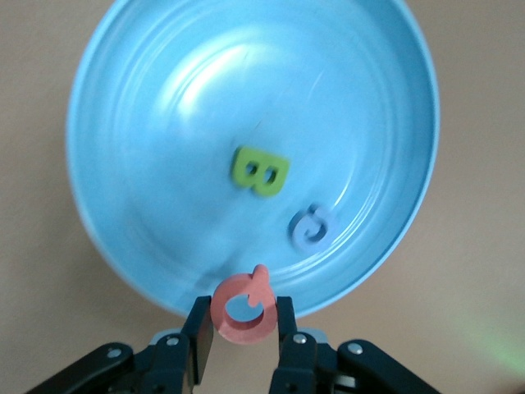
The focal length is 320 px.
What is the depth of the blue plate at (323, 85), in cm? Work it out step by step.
Real size ≈ 19.5 cm
Opposite edges: (68, 158), (434, 158)
Size in the image = 434 - 68 = 366 px
Depth = focal length · real size / size in the image = 320 · 19.5 / 366 = 17.0 cm
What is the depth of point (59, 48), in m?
0.141
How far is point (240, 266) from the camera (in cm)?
19.4
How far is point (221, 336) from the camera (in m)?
0.212
